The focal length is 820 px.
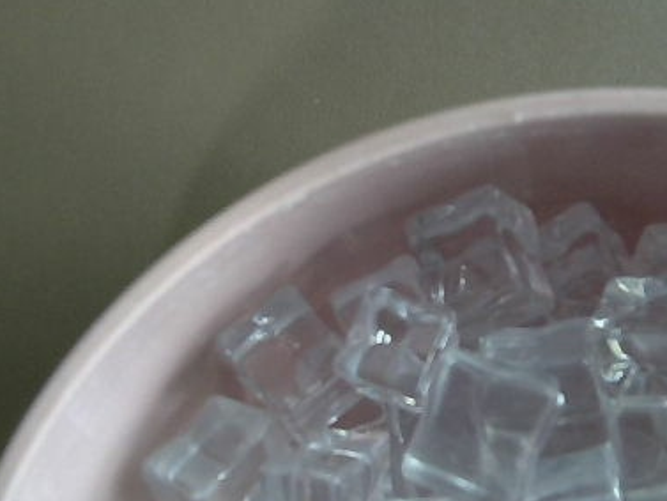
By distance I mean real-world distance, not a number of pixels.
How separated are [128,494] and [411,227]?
79mm

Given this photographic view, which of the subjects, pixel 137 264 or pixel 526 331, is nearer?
pixel 526 331

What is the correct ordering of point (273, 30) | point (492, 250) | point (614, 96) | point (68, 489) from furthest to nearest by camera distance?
point (273, 30)
point (492, 250)
point (68, 489)
point (614, 96)

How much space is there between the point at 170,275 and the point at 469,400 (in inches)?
2.43

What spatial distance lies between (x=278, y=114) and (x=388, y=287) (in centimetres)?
6.7

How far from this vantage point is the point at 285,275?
0.17 m

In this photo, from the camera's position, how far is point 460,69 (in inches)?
8.20

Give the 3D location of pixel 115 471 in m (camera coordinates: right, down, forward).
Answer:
(-0.042, 0.043, 0.161)

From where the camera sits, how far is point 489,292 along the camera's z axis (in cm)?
16.1

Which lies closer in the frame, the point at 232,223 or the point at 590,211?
the point at 232,223

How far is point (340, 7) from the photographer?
20.7 centimetres

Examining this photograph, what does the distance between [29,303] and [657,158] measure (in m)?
0.16

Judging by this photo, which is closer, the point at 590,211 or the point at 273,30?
the point at 590,211

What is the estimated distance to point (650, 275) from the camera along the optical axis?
6.19 inches

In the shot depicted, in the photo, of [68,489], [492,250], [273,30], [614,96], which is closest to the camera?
[614,96]

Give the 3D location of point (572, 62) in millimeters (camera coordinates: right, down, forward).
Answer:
(61, -48, 208)

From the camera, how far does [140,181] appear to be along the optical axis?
0.21m

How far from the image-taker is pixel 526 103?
0.11 metres

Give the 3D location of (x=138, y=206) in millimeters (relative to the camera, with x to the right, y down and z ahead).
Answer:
(-49, -11, 213)

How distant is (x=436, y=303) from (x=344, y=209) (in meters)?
0.03

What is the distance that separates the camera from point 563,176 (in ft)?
0.53

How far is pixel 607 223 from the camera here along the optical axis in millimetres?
168

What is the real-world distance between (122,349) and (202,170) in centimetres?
9.7
